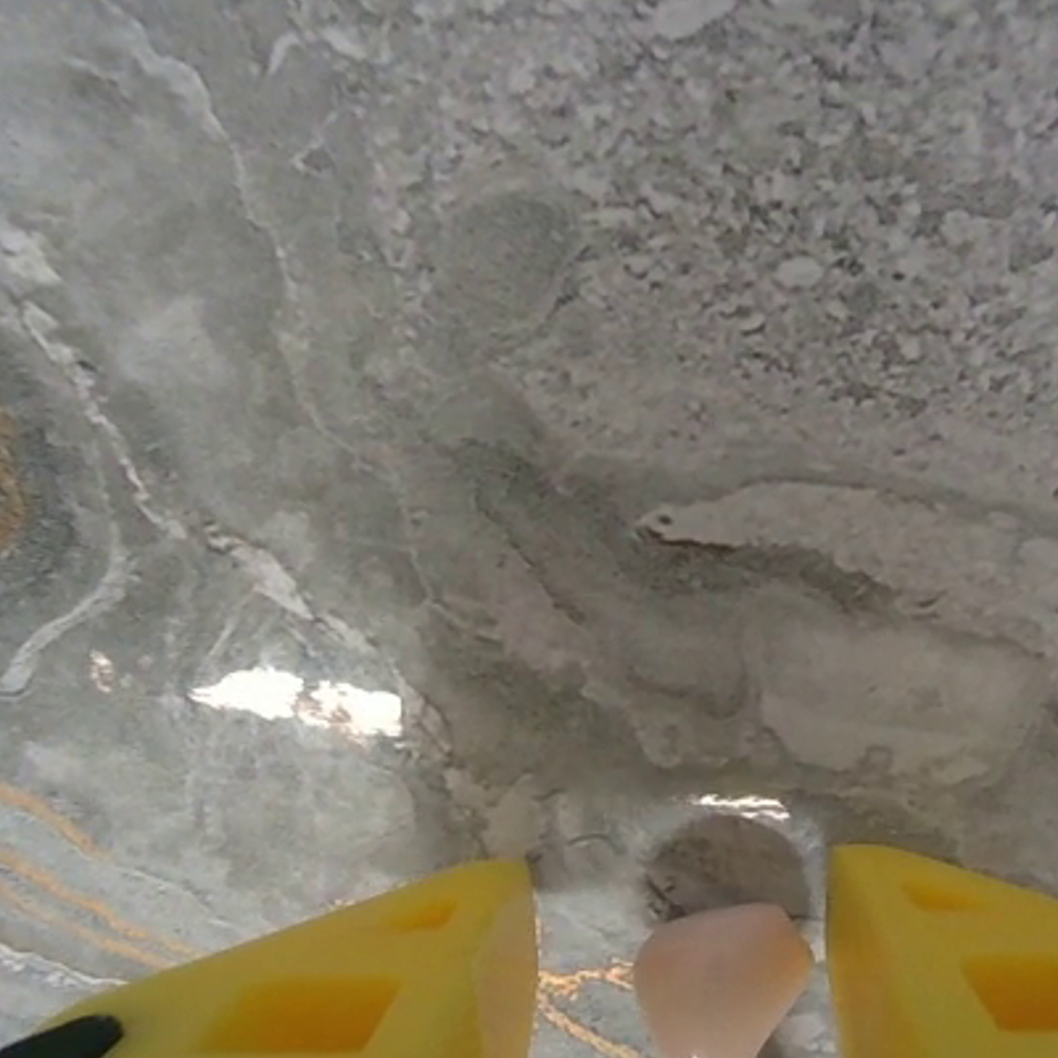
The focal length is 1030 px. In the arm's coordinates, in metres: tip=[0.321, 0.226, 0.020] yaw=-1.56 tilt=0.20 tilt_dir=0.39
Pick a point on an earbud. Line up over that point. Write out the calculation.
Earbud: at (721, 972)
Going straight down, the gripper lands at: (684, 867)
Offset right in the image: about 0.003 m
Offset up in the image: about -0.006 m
Image right, in the arm's axes = (cos(yaw), sin(yaw)) = (cos(-1.56), sin(-1.56)) = (0.011, -1.000)
Image up, in the arm's axes = (-sin(yaw), cos(yaw)) = (1.000, 0.011)
Move = offset right * image right + offset up * image up = 0.003 * (0.011, -1.000) + (-0.006) * (1.000, 0.011) = (-0.006, -0.003) m
Goal = tip + move = (0.321, 0.226) + (-0.006, -0.003) = (0.315, 0.223) m
Length of the move = sqrt((-0.006)^2 + (-0.003)^2) = 0.007 m
Lined up already (within 0.02 m)? 0.007 < 0.02, so yes
